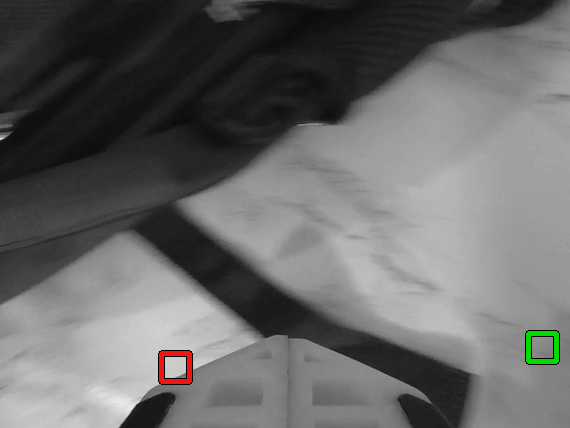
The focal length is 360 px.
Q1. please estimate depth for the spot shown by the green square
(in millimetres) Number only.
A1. 146

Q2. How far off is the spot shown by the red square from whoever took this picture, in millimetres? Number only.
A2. 161

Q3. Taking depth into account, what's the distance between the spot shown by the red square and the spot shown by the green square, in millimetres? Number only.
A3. 157

